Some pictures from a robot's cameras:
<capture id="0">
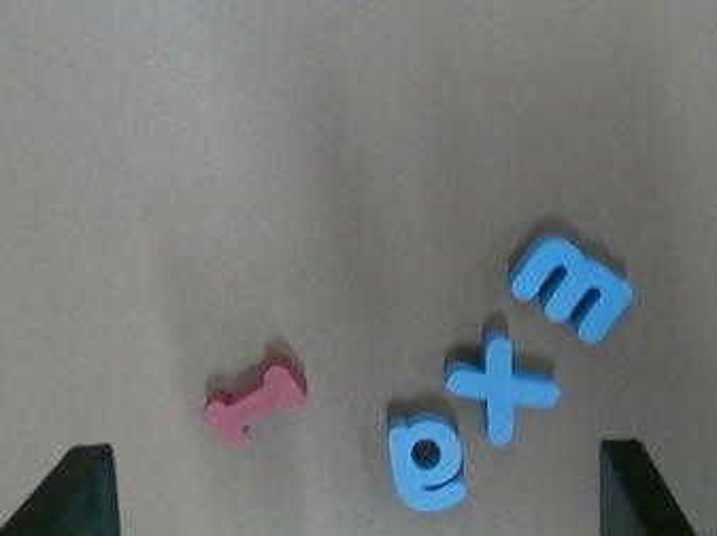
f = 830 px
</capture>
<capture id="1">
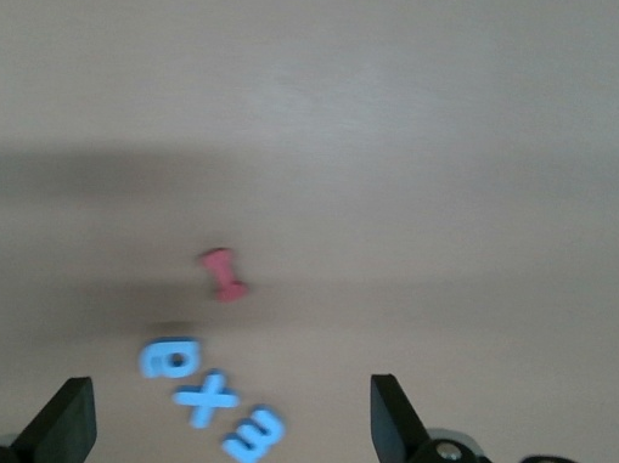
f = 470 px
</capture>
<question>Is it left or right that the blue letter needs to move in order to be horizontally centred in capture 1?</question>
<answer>right</answer>
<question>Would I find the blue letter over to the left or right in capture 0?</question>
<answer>right</answer>
